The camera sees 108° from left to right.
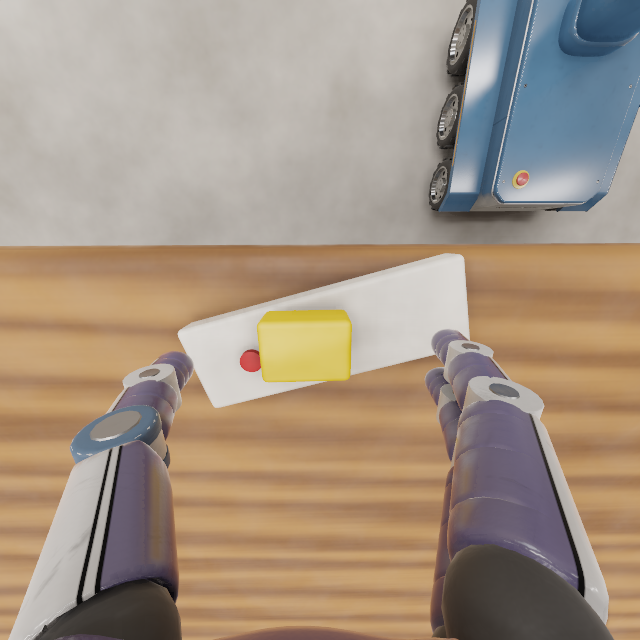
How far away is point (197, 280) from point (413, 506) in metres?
0.31

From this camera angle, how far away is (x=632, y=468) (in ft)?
0.78

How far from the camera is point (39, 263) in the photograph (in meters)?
0.17

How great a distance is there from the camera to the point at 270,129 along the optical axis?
33.21 inches

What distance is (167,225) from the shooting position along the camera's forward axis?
937 mm

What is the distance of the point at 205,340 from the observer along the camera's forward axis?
16.1 cm

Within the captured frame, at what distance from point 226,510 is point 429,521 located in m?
0.22

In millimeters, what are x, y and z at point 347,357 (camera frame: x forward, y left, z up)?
(136, -16, -22)

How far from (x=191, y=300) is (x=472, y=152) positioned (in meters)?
0.92

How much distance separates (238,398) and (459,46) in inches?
45.62

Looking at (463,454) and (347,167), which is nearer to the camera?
(463,454)

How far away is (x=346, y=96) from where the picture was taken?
81.8cm

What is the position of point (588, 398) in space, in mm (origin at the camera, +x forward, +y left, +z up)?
(209, -243, -71)

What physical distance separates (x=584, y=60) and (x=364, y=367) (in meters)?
1.03

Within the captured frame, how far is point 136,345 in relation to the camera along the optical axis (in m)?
0.18

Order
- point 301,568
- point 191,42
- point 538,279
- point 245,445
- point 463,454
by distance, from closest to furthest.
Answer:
point 463,454, point 538,279, point 245,445, point 301,568, point 191,42

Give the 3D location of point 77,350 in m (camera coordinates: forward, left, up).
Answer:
(0.185, 0.194, -0.024)

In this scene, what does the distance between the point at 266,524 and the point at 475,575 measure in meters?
0.30

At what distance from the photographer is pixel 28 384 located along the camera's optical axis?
0.635 ft

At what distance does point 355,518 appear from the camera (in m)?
0.25

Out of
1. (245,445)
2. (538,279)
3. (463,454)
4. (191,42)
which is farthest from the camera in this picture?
(191,42)

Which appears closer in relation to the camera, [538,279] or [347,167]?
[538,279]

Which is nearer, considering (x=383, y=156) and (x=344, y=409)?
(x=344, y=409)
